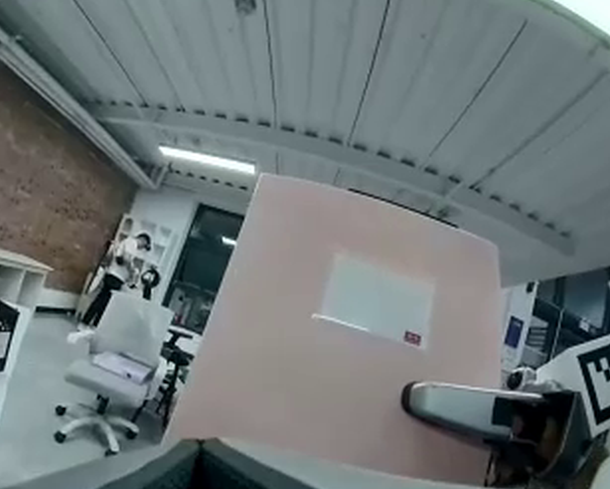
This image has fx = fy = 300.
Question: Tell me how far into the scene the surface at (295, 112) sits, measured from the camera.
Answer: 295 cm

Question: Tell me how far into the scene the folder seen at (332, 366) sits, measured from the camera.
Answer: 21 cm

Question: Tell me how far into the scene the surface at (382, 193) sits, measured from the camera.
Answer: 397 cm

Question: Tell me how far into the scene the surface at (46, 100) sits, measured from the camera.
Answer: 249 cm

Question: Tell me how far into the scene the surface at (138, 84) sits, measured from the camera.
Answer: 285 cm

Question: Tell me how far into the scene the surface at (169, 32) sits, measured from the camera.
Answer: 214 cm

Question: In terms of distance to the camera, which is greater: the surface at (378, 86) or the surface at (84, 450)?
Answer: The surface at (378, 86)

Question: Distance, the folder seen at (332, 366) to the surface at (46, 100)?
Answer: 407 cm

